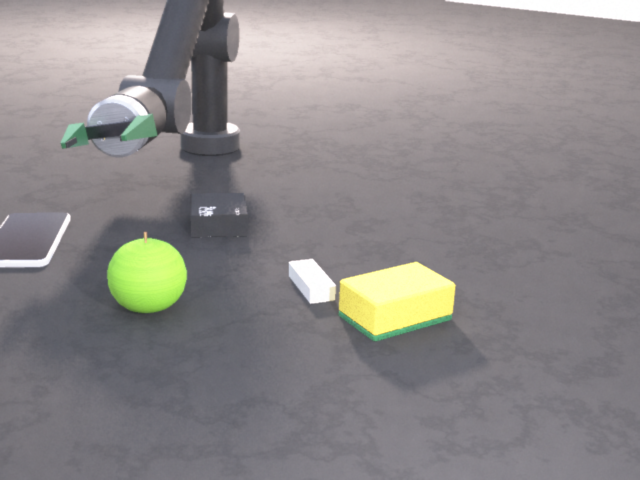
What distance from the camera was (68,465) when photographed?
607 mm

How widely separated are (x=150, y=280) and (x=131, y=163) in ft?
1.795

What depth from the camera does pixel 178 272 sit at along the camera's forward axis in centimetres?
81.5

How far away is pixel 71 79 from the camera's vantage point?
188.3 centimetres

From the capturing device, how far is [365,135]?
151.1cm

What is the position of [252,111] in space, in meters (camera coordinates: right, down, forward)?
(-0.133, -0.254, 1.655)

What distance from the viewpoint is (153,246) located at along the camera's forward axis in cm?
81.4

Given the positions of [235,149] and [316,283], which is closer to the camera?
[316,283]

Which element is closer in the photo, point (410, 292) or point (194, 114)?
point (410, 292)

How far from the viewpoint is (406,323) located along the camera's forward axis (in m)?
0.809

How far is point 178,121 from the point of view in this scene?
3.751 feet

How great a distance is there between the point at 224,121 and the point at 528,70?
110.9 centimetres

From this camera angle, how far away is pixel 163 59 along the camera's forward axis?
3.792 feet

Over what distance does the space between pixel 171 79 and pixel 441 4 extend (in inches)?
106.80

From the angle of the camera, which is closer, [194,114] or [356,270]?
[356,270]

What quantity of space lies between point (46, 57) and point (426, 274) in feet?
5.221

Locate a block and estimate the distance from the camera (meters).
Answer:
[312, 281], 0.878 meters

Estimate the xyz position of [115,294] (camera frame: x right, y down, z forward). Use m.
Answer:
(-0.198, 0.053, 0.811)
